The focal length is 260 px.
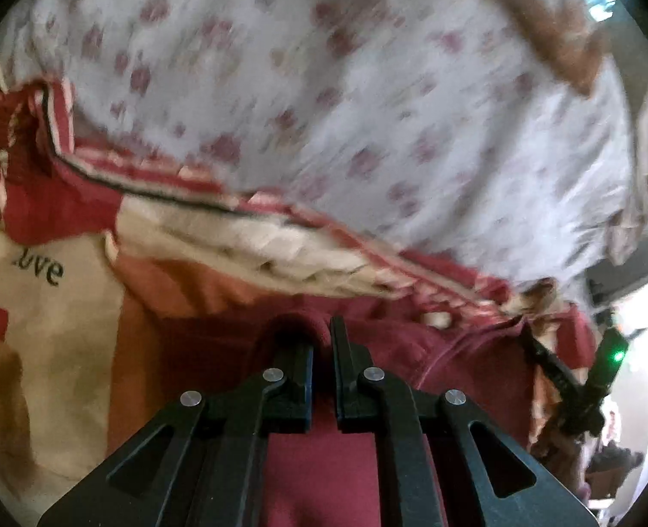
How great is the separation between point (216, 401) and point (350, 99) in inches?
7.88

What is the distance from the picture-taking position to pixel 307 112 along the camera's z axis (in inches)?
6.67

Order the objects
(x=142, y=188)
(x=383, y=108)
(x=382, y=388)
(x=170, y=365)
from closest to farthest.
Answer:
(x=382, y=388) → (x=170, y=365) → (x=142, y=188) → (x=383, y=108)

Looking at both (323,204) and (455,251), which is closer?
(323,204)

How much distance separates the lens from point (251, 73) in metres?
0.144

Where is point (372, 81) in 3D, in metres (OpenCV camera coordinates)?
(0.037, -0.137, 0.163)

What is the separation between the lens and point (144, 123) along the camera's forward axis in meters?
0.141

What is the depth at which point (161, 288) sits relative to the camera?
145mm

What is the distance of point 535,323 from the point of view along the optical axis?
0.406 meters

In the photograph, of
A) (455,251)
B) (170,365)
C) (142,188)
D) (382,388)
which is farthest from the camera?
(455,251)

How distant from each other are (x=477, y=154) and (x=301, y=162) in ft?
0.586

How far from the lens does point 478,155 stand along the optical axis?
0.725 feet

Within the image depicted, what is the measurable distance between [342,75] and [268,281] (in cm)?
16.5

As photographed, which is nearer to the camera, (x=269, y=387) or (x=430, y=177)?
(x=269, y=387)

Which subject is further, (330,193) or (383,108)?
(330,193)

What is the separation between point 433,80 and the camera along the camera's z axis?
0.169m

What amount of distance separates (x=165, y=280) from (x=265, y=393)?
0.120 metres

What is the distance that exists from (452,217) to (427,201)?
0.043 metres

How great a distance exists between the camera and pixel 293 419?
0.064 meters

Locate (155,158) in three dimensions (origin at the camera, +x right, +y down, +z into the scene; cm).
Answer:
(-12.6, -7.9, 15.9)

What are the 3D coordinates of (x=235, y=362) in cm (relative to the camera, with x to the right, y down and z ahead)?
(-4.8, 5.4, 13.2)

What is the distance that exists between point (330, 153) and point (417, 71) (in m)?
0.104

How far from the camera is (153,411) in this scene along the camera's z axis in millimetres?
107
